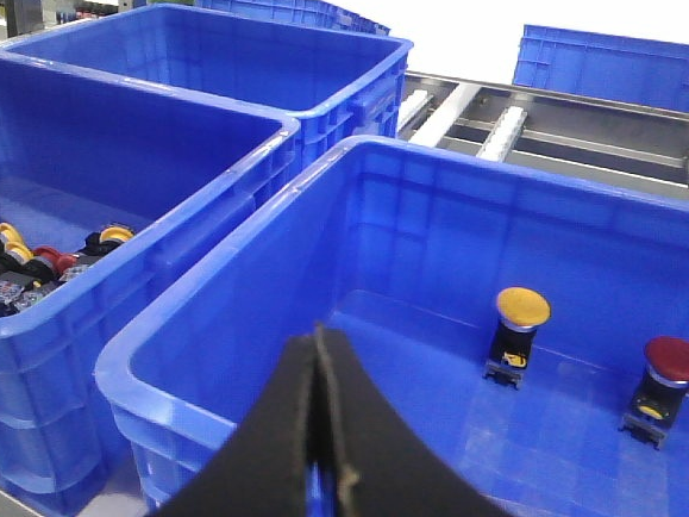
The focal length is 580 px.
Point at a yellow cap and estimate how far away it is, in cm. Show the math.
Pixel: (524, 307)
Endpoints: (498, 307), (550, 307)
Apparent size = 550 - 498 = 52 px
Real size: about 3.9 cm
Distance from the camera = focal length * real size / apparent size = 580 * 3.9 / 52 = 43.5 cm
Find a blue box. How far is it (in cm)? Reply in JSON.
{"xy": [359, 97], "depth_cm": 62.8}
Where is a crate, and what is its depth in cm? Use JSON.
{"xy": [71, 154], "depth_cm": 67.5}
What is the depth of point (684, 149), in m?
1.003
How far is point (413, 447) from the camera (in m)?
0.075
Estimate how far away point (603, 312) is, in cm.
46.8
